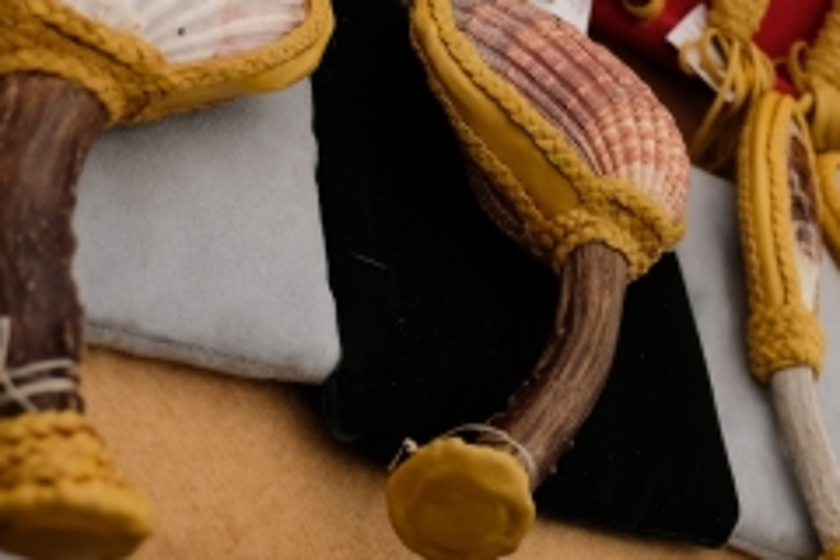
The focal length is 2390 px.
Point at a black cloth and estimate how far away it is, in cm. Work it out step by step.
Position in the image: (488, 306)
Edge pixels: (320, 68), (698, 544)
Size in the image = sqrt((698 - 320)^2 + (544 - 68)^2) = 608 px
Actual size ≈ 18.7 cm
Depth = focal length * actual size / size in the image = 2390 * 18.7 / 608 = 73.5 cm
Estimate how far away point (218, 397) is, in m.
0.669
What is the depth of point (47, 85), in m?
0.622
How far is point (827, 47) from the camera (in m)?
1.004
